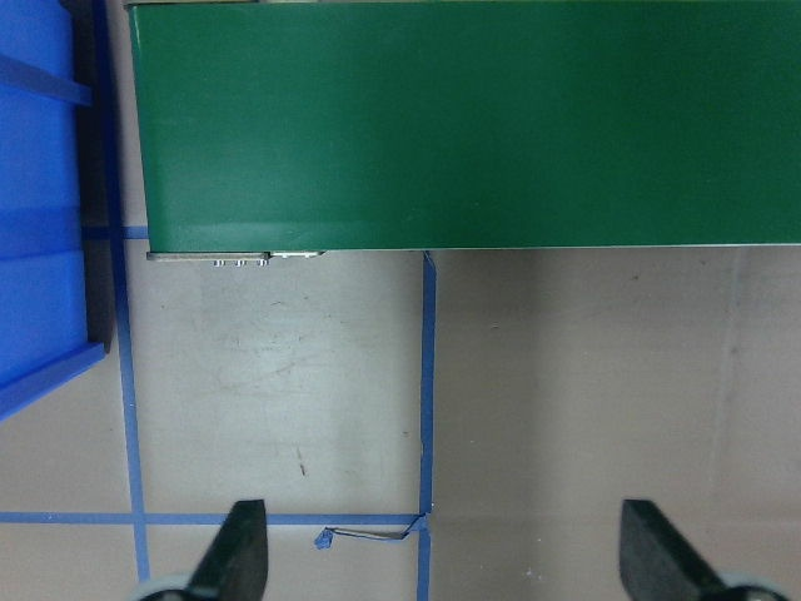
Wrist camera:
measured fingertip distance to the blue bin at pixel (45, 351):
34.1 centimeters
